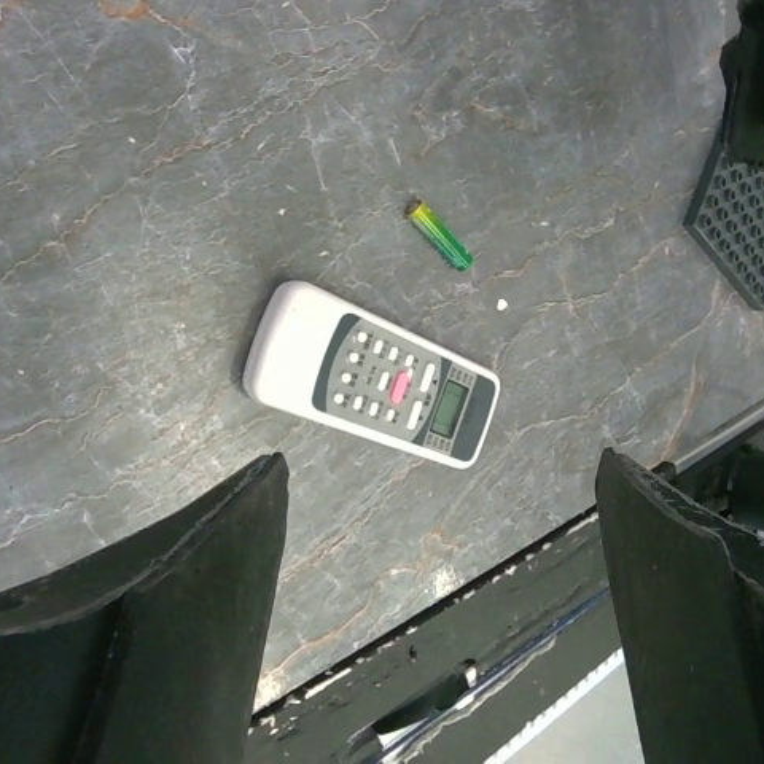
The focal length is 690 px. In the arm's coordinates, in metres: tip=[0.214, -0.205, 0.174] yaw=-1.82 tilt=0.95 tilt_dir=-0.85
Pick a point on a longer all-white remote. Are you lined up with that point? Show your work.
Longer all-white remote: pixel (350, 373)
Going straight down, the gripper lands at: (191, 389)
Gap right in the picture ≈ 0.064 m
Gap up in the picture ≈ 0.003 m
Picture right, in the arm's axes = (cos(yaw), sin(yaw)) = (cos(-1.82), sin(-1.82)) = (-0.247, -0.969)
Picture up, in the arm's axes = (-sin(yaw), cos(yaw)) = (0.969, -0.247)
Move = gap right × picture right + gap up × picture up = 0.064 × (-0.247, -0.969) + 0.003 × (0.969, -0.247) = (-0.013, -0.063) m
New position = tip + move = (0.214, -0.205) + (-0.013, -0.063) = (0.201, -0.268) m
Distance to move = √((-0.013)² + (-0.063)²) = 0.064 m
Lined up (within 0.02 m)? 0.064 ≥ 0.02, so no
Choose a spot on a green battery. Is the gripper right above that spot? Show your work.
Green battery: pixel (420, 215)
Going straight down, the gripper lands at: (191, 389)
Gap right in the picture ≈ 0.108 m
Gap up in the picture ≈ 0.074 m
Picture right, in the arm's axes = (cos(yaw), sin(yaw)) = (cos(-1.82), sin(-1.82)) = (-0.247, -0.969)
Picture up, in the arm's axes = (-sin(yaw), cos(yaw)) = (0.969, -0.247)
Move = gap right × picture right + gap up × picture up = 0.108 × (-0.247, -0.969) + 0.074 × (0.969, -0.247) = (0.045, -0.123) m
New position = tip + move = (0.214, -0.205) + (0.045, -0.123) = (0.259, -0.328) m
Distance to move = √(0.045² + (-0.123)²) = 0.131 m
Lined up (within 0.02 m)? 0.131 ≥ 0.02, so no
